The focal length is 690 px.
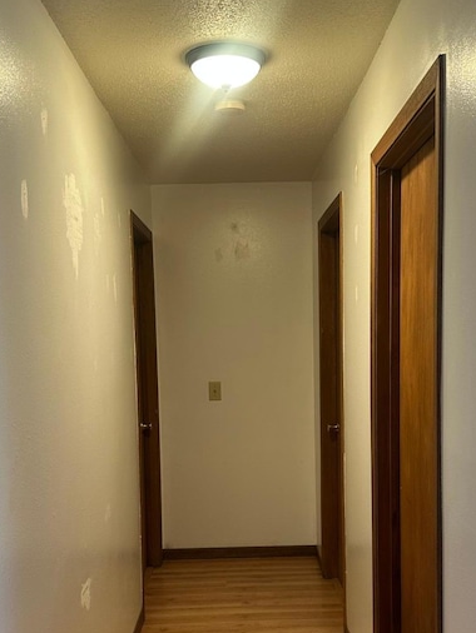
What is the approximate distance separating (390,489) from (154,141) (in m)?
2.02

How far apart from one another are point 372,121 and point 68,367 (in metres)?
1.30

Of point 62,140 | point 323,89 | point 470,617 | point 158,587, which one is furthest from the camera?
point 158,587

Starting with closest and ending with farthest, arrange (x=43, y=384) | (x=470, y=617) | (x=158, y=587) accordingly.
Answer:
(x=470, y=617)
(x=43, y=384)
(x=158, y=587)

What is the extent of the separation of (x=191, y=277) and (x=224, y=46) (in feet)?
7.04

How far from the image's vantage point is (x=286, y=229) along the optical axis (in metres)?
4.34

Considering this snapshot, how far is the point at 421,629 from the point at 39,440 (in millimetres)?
1261

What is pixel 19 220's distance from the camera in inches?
65.7

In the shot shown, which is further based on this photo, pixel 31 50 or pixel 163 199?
pixel 163 199

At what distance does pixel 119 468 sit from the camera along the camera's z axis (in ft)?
9.29

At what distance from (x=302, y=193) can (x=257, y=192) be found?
277 millimetres

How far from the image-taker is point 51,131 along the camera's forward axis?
2032mm

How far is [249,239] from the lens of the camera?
432 centimetres

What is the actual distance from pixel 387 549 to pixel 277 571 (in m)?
1.91

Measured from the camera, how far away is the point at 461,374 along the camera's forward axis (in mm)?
1427

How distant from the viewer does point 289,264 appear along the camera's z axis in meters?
4.32

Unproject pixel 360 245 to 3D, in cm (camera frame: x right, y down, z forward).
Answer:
(46, -26, 266)

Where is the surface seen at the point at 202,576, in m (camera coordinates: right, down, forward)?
(-0.21, 1.55, 3.97)

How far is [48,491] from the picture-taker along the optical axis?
5.79ft

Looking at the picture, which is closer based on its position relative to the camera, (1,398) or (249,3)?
(1,398)

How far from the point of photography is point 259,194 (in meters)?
4.34

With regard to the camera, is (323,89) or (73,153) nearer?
(73,153)

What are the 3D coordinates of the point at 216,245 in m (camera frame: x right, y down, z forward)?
(-0.13, -0.42, 4.33)
